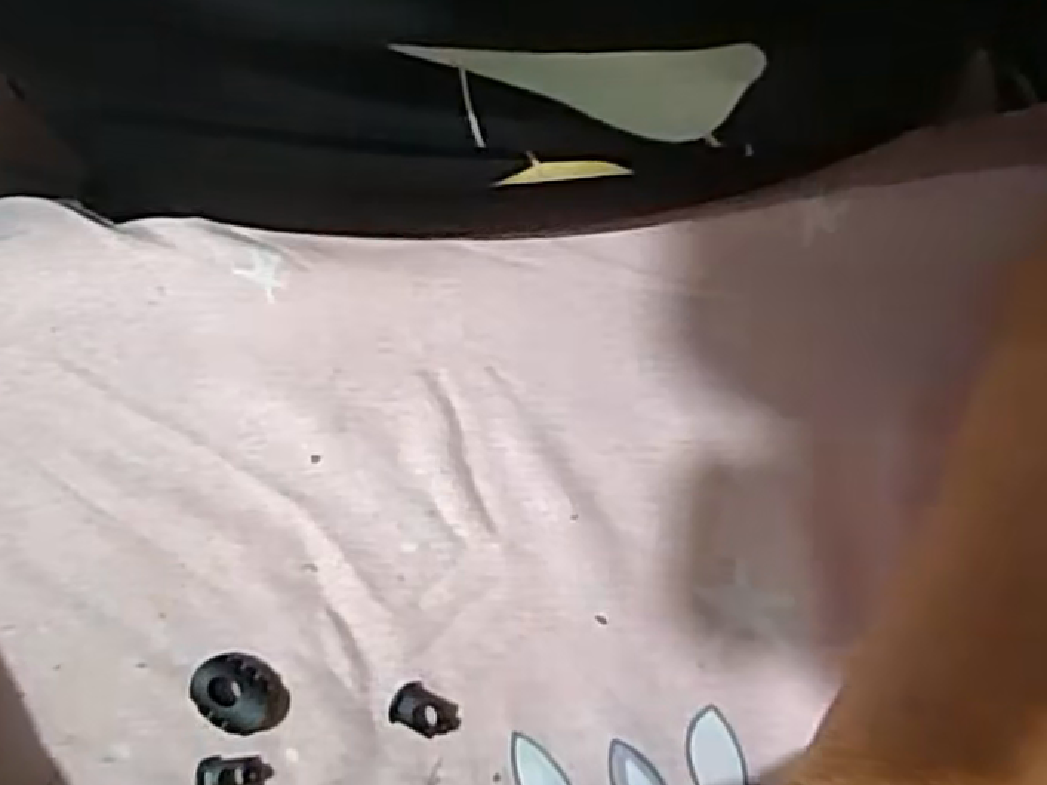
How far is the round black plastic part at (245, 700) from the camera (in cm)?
27.8
